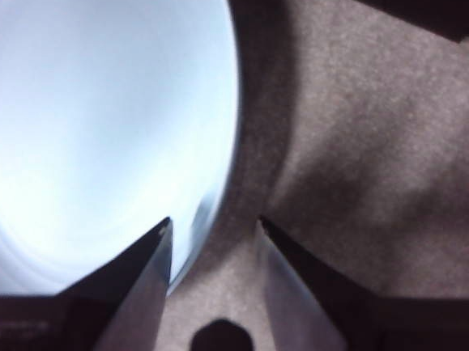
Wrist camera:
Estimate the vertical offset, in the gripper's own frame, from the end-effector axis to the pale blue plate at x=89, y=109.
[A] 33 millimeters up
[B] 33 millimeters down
[A] 33 millimeters up
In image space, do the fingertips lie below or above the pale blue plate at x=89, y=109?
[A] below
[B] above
[A] below
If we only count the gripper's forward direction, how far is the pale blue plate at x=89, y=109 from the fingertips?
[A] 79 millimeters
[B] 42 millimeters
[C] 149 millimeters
[B] 42 millimeters
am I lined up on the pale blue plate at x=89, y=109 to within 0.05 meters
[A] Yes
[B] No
[B] No
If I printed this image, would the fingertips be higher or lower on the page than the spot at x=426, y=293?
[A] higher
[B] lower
[A] higher
